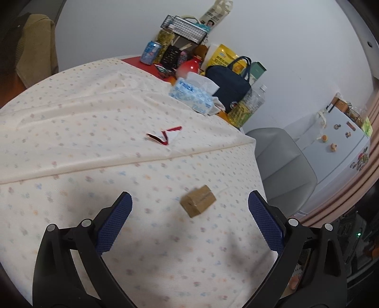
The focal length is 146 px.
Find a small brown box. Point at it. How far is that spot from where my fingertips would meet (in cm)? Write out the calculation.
Where the fingertips would meet: pixel (189, 189), depth ~ 13.1 cm
Small brown box: pixel (198, 200), depth ~ 19.9 cm
Forward = object depth - fingertip depth = 19.9 - 13.1 = 6.8 cm
Right of the fingertips ~ 1.3 cm
Down from the fingertips ~ 3.5 cm
Distance = sqrt(forward**2 + right**2 + down**2) = sqrt(6.8**2 + 1.3**2 + 3.5**2) = 7.8 cm
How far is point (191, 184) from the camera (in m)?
0.25
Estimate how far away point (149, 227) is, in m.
0.16
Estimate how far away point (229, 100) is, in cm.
63.5
